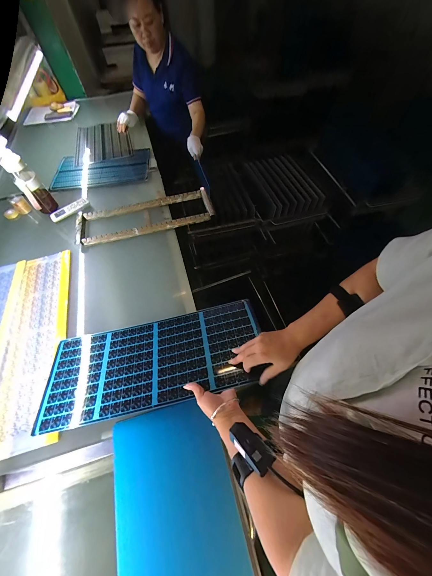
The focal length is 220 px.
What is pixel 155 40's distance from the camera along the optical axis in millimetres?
1036

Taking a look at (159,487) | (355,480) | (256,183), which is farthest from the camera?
(256,183)

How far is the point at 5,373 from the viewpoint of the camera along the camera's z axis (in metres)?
0.599

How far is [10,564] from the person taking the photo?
42.2cm

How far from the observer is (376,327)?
0.228 meters

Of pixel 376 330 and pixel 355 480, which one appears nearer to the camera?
pixel 355 480

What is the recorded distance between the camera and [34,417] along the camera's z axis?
21.57 inches

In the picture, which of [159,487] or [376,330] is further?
[159,487]

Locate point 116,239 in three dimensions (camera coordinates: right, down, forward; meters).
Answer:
(-0.379, -0.182, 0.840)

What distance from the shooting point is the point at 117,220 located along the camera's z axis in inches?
37.15

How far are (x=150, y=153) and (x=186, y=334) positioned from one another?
101.3 cm

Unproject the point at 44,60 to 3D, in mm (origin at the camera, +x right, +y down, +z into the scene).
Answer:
(-1029, -1367, 1331)

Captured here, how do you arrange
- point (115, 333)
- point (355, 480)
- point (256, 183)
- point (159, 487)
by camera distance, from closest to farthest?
point (355, 480) → point (159, 487) → point (115, 333) → point (256, 183)

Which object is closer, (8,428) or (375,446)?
(375,446)

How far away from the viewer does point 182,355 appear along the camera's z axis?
573mm

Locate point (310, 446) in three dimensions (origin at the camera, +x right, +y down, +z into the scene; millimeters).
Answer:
(84, 140, 196)

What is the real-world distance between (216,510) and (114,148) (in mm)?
1521

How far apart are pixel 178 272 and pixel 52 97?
1684mm

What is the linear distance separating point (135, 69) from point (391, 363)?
5.671 feet

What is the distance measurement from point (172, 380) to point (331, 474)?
1.378ft

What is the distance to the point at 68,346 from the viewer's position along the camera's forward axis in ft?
2.081

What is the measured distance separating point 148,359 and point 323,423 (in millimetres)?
478

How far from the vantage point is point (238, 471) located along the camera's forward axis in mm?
346
